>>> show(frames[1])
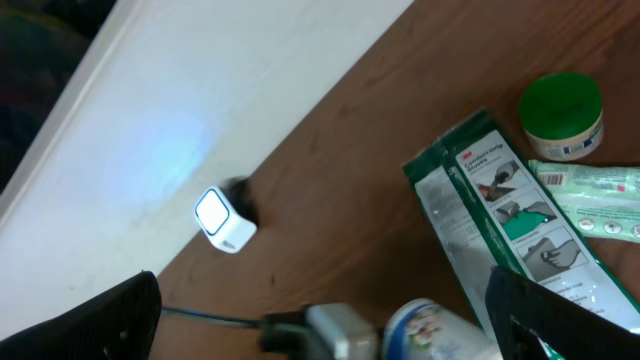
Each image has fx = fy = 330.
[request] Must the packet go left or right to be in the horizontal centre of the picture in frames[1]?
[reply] Left
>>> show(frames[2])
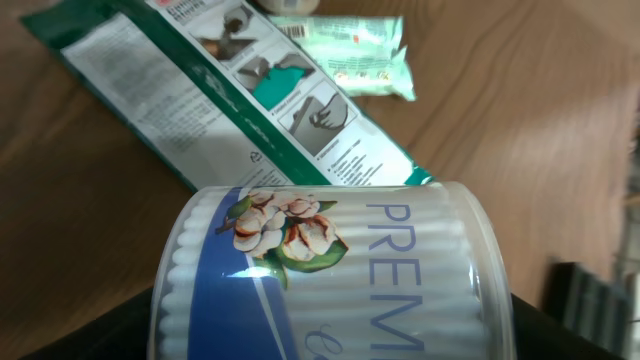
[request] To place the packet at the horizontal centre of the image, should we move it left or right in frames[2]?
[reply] Right
